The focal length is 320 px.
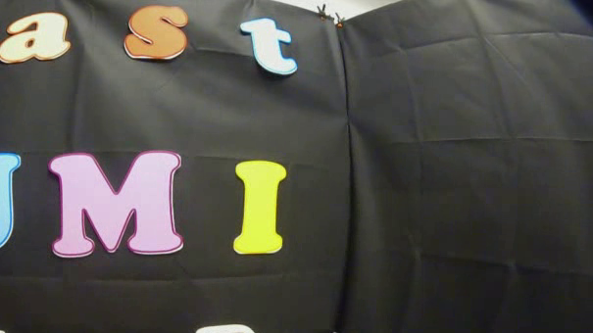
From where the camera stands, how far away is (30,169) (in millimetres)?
615

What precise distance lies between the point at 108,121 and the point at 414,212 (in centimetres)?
96.1

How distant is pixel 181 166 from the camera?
33.05 inches

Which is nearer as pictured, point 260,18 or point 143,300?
point 143,300

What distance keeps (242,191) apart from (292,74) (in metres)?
0.522

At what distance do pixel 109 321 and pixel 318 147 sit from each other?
3.009 ft

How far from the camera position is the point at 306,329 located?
3.204ft

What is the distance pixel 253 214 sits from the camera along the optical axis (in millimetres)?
920

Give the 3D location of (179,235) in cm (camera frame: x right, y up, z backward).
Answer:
(-31.8, -21.5, -80.3)

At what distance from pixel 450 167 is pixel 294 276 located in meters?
0.642

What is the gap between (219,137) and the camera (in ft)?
2.999

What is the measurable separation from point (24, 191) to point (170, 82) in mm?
560

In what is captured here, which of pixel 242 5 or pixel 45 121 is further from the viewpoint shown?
pixel 242 5

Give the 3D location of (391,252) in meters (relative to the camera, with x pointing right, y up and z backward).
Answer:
(0.329, -0.294, -0.974)

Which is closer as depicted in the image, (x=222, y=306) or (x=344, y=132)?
(x=222, y=306)

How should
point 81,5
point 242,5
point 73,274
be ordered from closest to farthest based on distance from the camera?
point 73,274, point 81,5, point 242,5

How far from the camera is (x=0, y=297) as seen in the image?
48.9cm

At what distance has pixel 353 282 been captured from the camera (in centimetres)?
103.1

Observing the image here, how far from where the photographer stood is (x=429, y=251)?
2.900 feet

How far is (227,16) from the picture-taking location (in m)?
1.041

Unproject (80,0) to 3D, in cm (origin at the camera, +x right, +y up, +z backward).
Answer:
(-65.0, 72.2, -77.0)

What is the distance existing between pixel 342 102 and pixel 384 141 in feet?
0.821

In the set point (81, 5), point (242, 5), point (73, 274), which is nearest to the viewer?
point (73, 274)
